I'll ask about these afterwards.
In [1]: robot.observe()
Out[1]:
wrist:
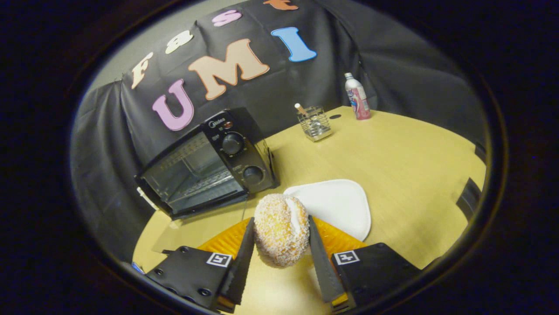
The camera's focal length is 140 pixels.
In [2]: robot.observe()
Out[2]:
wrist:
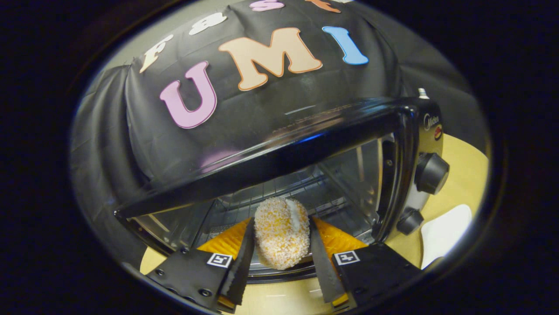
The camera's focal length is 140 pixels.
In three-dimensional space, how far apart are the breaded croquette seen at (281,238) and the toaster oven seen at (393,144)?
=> About 11cm apart.
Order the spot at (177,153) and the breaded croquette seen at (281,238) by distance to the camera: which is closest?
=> Closer: the breaded croquette seen at (281,238)
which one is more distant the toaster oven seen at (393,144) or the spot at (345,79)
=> The spot at (345,79) is further away.
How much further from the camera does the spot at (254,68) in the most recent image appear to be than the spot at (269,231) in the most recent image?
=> 32cm.
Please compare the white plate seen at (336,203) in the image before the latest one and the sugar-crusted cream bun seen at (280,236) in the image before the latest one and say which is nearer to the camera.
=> I'd say the sugar-crusted cream bun.
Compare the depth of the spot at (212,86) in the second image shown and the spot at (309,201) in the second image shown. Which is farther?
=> That's the spot at (212,86) in the second image shown.
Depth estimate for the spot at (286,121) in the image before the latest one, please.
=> I'd estimate 71cm.
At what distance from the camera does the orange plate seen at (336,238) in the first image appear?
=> Its depth is about 9cm.
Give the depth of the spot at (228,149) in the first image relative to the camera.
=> Maybe 22cm.
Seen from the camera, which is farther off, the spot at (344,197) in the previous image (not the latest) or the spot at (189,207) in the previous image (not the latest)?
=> Farther: the spot at (189,207) in the previous image (not the latest)
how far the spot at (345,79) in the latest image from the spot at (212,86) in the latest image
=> Roughly 55cm in a straight line.
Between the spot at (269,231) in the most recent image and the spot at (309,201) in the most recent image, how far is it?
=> About 16cm, straight-line.
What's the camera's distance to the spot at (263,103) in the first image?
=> 65cm.
